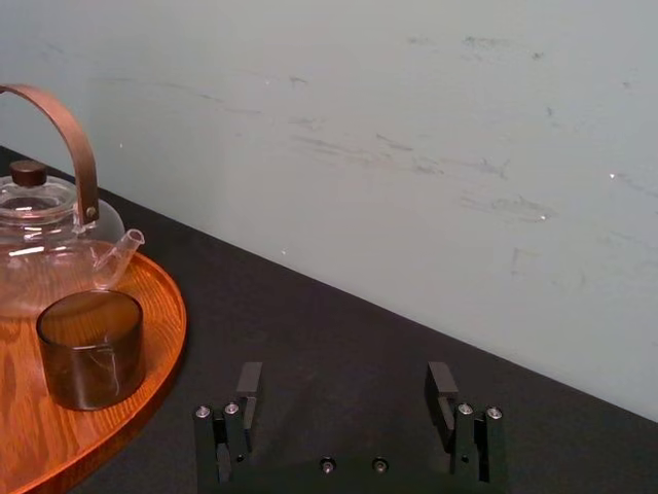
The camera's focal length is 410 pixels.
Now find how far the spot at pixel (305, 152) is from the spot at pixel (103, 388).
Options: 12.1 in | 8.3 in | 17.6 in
12.1 in
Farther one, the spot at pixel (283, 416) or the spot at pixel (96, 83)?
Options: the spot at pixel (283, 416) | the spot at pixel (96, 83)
the spot at pixel (96, 83)
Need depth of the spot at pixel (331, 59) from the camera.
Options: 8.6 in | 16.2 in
16.2 in
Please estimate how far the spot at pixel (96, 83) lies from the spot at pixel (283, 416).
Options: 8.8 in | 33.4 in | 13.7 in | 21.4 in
21.4 in
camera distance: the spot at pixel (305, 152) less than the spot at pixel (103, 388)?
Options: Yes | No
No
